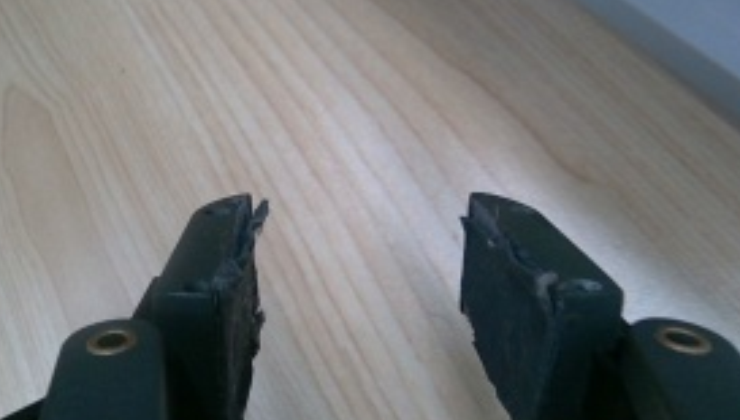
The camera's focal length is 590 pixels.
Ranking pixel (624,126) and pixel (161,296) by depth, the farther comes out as pixel (624,126).
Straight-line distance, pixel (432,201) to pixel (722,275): 0.066 metres.
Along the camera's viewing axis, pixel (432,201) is 0.155 metres out.
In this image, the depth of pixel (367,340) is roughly 0.146 metres.
